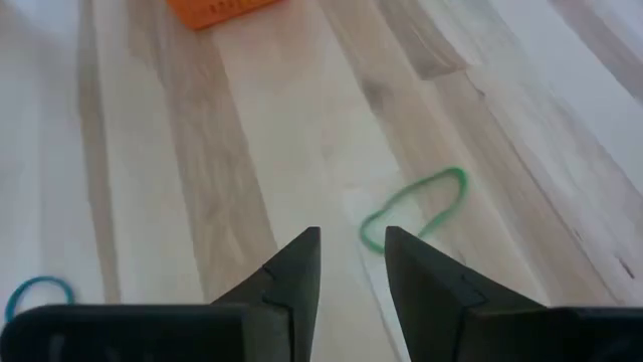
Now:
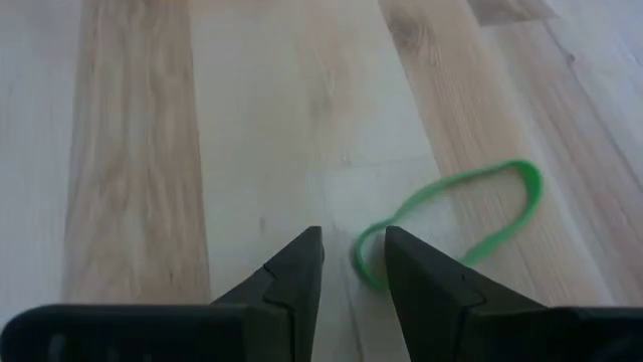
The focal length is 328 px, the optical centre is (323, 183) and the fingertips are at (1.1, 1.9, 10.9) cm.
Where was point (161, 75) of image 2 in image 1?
[226, 148]
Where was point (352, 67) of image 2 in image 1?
[342, 122]
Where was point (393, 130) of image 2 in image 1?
[374, 159]
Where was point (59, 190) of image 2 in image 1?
[186, 226]
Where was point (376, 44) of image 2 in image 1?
[354, 104]
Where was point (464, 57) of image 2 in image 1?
[413, 104]
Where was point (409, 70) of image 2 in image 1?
[379, 119]
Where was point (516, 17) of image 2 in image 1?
[445, 71]
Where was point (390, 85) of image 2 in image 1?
[368, 130]
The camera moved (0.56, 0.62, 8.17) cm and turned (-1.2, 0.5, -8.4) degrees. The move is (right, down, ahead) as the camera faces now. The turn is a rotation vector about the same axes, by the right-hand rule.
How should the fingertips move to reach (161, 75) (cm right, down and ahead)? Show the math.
Match in image 1: (226, 148)
Lens distortion: small
With the camera's turn undone = (226, 148) rotated by (1.2, -0.5, 8.4) degrees = (229, 127)
Parallax in x = 229 - 161 = 68 px
Pixels from centre = 229 - 323 = -94 px
Depth = (focal length × move right - pixels from centre × move ahead) / parallax = (328 × 0.56 - (-94) × 8.17) / 68 = (183.68 - (-767.98)) / 68 = 951.66 / 68 = 14.0 cm
Right of the camera = (x - centre x) × depth / focal length = (161 - 323) × 14.0 / 328 = -6.9 cm
Down from the camera = (y - centre y) × depth / focal length = (75 - 183) × 14.0 / 328 = -4.6 cm
From the fingertips = (right, down, depth) - fingertips = (-6.9, -4.6, 14.0) - (1.1, 1.9, 10.9) = (-8.0, -6.5, 3.1) cm
Between the fingers? no
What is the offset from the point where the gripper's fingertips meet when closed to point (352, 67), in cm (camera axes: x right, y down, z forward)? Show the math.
Match in image 1: (342, 122)
Lens distortion: small
With the camera's turn undone = (342, 122) rotated by (1.2, -0.5, 8.4) degrees = (348, 118)
Parallax in y = 118 - 67 = 51 px
Pixels from centre = 118 - 183 = -65 px
Depth = (focal length × move down - pixels from centre × move ahead) / parallax = (328 × 0.62 - (-65) × 8.17) / 51 = (203.36 - (-531.05)) / 51 = 734.41 / 51 = 14.4 cm
Right of the camera = (x - centre x) × depth / focal length = (352 - 323) × 14.4 / 328 = 1.3 cm
Down from the camera = (y - centre y) × depth / focal length = (67 - 183) × 14.4 / 328 = -5.1 cm
From the fingertips = (right, down, depth) - fingertips = (1.3, -5.1, 14.4) - (1.1, 1.9, 10.9) = (0.2, -7.0, 3.5) cm
Between the fingers? no
